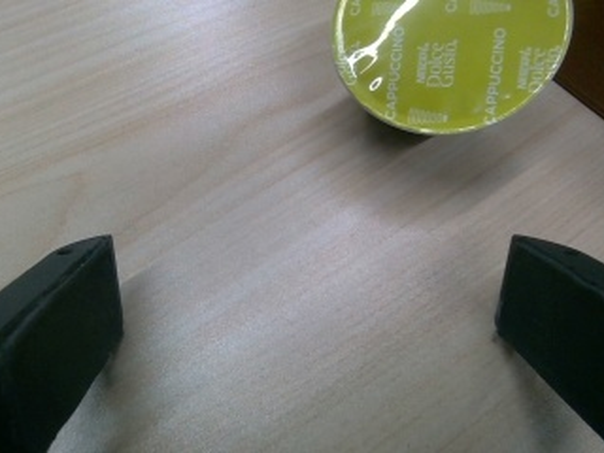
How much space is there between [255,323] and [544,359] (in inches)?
2.50

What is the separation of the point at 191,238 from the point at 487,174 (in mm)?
93

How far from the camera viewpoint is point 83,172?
0.394 ft

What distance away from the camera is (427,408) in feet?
0.334

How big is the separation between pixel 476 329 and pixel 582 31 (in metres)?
0.095

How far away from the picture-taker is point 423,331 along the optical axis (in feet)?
0.360

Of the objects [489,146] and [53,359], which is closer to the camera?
[53,359]

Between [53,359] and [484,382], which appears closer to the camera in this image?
[53,359]

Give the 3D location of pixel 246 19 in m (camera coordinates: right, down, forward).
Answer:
(-0.021, -0.078, 0.153)

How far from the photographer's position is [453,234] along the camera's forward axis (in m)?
0.122

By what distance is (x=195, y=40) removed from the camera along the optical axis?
14.6 cm

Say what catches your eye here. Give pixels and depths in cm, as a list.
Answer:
- yellow-green capsule (453, 57): 10.3 cm

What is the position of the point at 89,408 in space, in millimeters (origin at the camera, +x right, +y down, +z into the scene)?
(-51, 44, 94)

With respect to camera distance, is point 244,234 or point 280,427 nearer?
point 280,427

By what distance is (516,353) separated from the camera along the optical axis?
0.355 ft

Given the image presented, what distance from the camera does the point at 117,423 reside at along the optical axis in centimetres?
9.3

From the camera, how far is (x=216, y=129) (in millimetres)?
131
